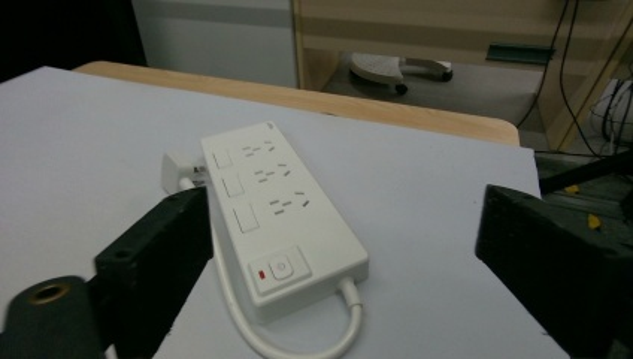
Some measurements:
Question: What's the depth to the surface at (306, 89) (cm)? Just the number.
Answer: 160

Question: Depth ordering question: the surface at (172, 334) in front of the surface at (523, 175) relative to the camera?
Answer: Yes

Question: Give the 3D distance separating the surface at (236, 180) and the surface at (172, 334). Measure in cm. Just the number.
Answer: 13

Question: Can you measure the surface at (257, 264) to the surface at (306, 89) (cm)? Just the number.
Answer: 147

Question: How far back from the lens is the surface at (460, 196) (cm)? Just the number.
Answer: 30

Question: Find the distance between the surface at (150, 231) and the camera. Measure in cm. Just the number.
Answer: 7

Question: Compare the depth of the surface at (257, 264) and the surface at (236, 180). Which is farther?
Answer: surface at (236, 180)

